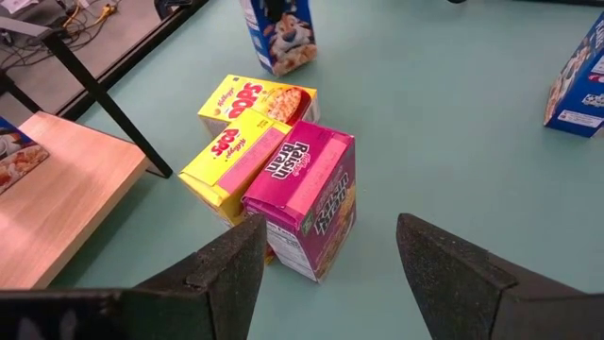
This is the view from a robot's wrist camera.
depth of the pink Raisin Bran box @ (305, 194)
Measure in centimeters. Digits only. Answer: 17.6
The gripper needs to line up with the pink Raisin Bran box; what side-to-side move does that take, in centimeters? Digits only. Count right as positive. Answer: -1.0
